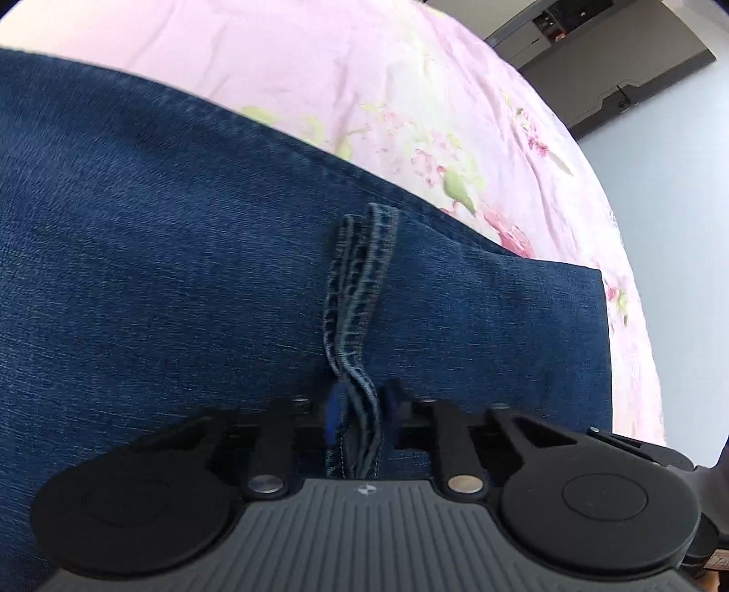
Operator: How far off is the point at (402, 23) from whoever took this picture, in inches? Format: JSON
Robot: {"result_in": 14.5}
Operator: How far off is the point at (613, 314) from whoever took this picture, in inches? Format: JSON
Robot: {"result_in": 20.5}
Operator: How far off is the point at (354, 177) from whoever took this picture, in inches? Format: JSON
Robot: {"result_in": 7.3}
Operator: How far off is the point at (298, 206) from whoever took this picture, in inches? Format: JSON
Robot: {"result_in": 6.3}
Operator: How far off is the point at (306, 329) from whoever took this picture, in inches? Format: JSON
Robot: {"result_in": 5.8}
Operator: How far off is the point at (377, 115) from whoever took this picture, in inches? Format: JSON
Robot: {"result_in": 9.7}
